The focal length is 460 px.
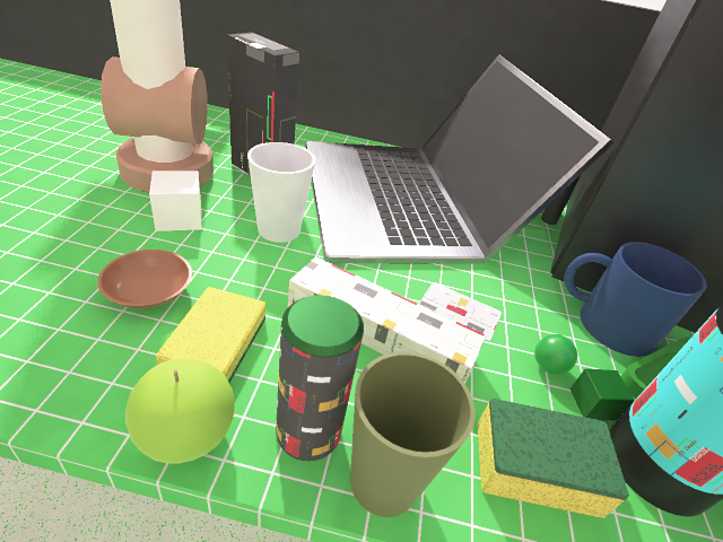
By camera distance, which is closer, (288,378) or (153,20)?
(288,378)

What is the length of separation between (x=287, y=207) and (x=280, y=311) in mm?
126

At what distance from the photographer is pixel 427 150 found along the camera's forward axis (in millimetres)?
792

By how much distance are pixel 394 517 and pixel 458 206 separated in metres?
0.45

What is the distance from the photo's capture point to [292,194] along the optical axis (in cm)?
51.7

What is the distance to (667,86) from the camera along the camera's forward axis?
0.43m

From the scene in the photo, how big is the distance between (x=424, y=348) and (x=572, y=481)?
6.02 inches

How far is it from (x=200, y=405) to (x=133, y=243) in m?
0.29

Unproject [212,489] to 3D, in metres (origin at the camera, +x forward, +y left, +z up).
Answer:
(0.331, 0.107, -0.158)

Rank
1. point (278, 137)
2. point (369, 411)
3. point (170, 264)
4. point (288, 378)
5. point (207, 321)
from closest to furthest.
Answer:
point (288, 378) < point (369, 411) < point (207, 321) < point (170, 264) < point (278, 137)

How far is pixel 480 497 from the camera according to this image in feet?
1.17

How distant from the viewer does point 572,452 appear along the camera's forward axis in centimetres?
35.4

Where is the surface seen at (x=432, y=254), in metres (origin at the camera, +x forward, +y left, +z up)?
(0.571, -0.088, 0.020)

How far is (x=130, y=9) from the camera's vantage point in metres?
0.49

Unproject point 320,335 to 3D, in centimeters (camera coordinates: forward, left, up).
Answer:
(28.0, 2.5, -4.0)

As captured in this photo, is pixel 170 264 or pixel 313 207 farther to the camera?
pixel 313 207

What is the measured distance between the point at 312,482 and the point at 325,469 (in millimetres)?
15

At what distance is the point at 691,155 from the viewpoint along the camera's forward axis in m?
0.46

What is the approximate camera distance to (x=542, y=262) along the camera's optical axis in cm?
61.5

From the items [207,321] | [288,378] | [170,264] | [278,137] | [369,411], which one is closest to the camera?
[288,378]

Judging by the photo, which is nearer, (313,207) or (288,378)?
(288,378)

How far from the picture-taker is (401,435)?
357 millimetres
